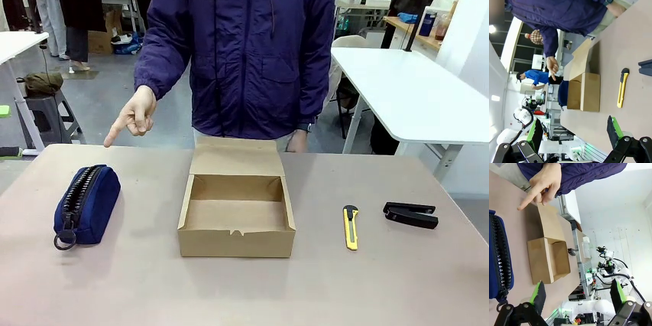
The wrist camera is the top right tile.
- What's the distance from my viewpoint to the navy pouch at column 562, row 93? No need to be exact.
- 97cm
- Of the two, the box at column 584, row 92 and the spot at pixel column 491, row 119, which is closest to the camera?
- the box at column 584, row 92
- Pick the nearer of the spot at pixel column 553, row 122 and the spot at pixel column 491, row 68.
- the spot at pixel column 553, row 122
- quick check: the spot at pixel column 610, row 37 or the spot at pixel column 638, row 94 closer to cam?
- the spot at pixel column 638, row 94
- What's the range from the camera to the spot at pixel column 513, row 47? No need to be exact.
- 611cm
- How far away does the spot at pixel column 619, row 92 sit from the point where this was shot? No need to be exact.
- 44cm
